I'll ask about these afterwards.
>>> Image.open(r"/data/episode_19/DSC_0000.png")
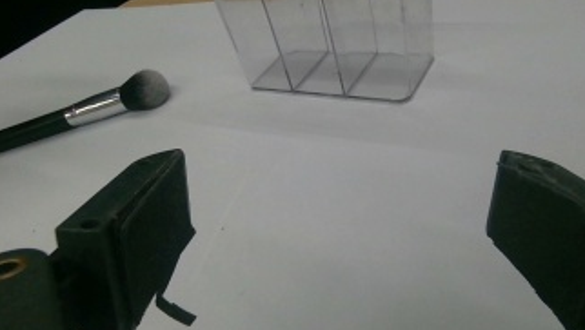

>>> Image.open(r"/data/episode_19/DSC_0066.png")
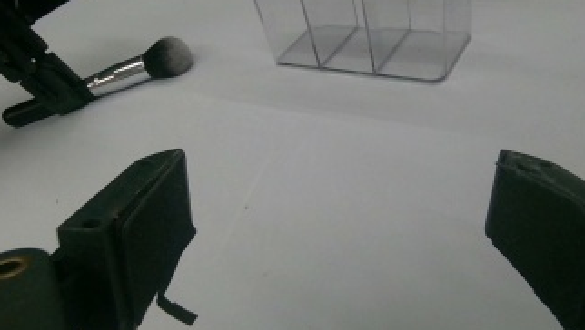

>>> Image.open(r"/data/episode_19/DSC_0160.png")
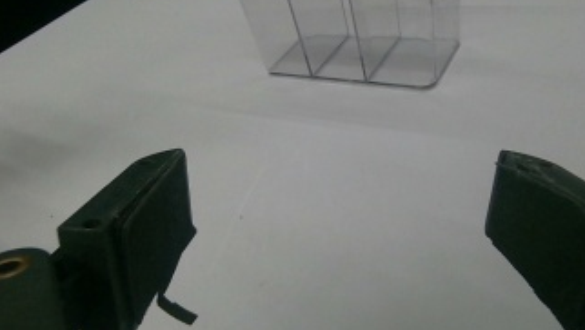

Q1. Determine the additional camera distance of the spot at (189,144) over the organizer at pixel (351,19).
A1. roughly 4.1 cm

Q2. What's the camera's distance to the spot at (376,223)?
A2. roughly 17.4 cm

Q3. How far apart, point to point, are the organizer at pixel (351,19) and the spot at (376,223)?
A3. roughly 11.7 cm

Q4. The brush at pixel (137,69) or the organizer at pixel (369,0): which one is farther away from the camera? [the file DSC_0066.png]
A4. the brush

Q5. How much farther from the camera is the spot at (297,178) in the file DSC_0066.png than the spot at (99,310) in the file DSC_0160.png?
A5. 13.4 cm

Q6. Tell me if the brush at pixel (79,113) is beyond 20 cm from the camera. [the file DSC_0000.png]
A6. yes

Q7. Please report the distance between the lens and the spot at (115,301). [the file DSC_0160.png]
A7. roughly 6.9 cm

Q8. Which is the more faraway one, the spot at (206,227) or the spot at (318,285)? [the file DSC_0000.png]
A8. the spot at (206,227)

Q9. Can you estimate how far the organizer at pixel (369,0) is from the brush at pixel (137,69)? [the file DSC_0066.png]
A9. roughly 19.6 cm

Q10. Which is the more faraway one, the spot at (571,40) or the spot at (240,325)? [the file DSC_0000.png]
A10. the spot at (571,40)

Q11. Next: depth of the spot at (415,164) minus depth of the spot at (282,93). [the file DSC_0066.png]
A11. roughly -7.5 cm

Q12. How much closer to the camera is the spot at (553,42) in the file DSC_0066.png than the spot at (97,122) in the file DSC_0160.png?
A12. 9.5 cm

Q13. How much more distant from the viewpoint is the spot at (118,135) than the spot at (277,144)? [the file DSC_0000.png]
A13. roughly 6.3 cm

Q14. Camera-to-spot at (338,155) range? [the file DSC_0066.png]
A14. roughly 20.8 cm

